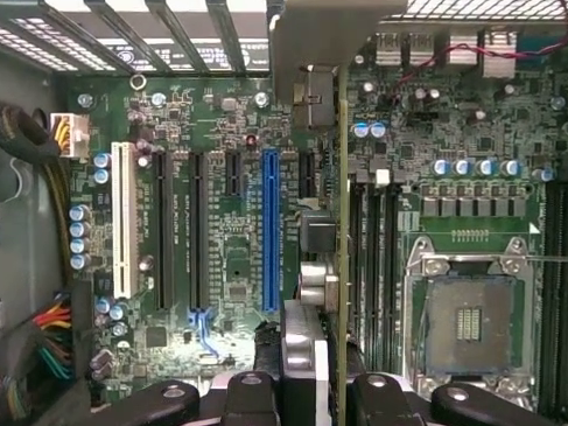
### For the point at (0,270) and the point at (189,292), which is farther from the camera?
point at (189,292)

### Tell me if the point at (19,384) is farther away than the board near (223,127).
No.

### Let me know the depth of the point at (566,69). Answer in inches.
10.0

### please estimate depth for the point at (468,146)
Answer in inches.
10.3

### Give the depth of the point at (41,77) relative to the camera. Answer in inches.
9.5

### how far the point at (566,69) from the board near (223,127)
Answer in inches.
7.7

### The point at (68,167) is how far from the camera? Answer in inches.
10.1

